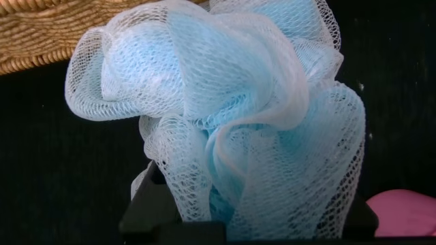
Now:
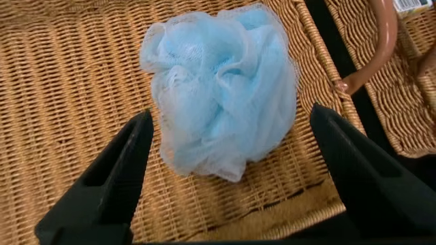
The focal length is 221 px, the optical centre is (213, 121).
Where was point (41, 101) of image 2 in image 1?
out of view
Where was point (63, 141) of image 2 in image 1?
out of view
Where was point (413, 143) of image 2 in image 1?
out of view
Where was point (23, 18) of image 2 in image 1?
out of view
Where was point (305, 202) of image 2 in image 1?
out of view
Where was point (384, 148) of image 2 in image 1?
out of view
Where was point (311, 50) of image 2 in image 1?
out of view
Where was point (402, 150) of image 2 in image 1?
out of view
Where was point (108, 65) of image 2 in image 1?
out of view
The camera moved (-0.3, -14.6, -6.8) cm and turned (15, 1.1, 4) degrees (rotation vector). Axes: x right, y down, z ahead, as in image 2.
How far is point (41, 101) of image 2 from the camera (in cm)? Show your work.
Match in image 1: out of view, so can't triangulate
Depth: about 23.5 cm
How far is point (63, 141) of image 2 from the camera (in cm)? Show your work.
Match in image 1: out of view, so can't triangulate
Depth: about 22.9 cm
